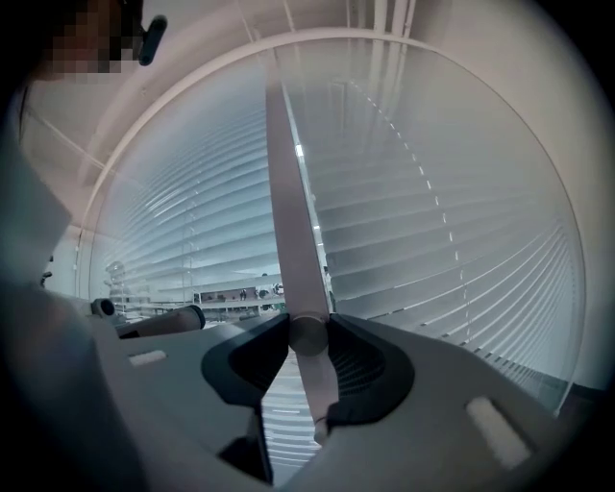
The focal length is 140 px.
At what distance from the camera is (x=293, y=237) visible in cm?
11.5

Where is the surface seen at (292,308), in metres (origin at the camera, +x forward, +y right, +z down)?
(0.105, -0.012, 0.050)

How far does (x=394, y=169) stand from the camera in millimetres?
181

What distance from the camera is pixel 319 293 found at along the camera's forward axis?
10.5 centimetres

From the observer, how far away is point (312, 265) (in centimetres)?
11.0

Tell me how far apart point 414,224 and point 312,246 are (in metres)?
0.14

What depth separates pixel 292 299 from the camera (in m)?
0.11

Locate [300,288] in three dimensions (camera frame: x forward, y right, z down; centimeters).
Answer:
(10.8, -0.6, 3.5)

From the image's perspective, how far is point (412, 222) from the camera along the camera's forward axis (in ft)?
0.53

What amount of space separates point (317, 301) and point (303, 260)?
33mm

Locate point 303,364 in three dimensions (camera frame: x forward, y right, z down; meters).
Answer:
(0.095, -0.004, 0.096)

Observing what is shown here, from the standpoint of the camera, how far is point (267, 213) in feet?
0.67

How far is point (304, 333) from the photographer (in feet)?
0.32

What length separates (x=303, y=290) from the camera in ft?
0.35
